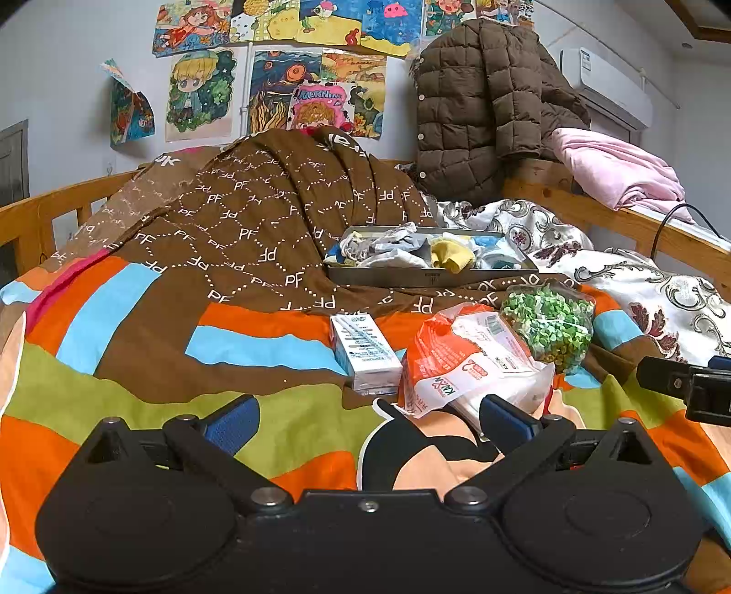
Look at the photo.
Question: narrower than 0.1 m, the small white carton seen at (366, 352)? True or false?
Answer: True.

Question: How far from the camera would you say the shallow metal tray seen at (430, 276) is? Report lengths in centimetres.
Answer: Around 54.8 cm.

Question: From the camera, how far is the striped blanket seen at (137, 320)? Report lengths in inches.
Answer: Looks like 11.6 in.

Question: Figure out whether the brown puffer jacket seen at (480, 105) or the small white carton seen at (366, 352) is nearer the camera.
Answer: The small white carton is closer.

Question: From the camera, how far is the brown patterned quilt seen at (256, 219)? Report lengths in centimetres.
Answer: Depth: 62.6 cm.

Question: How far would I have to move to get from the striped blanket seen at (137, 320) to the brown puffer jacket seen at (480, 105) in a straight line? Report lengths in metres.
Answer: I get 1.022 m.

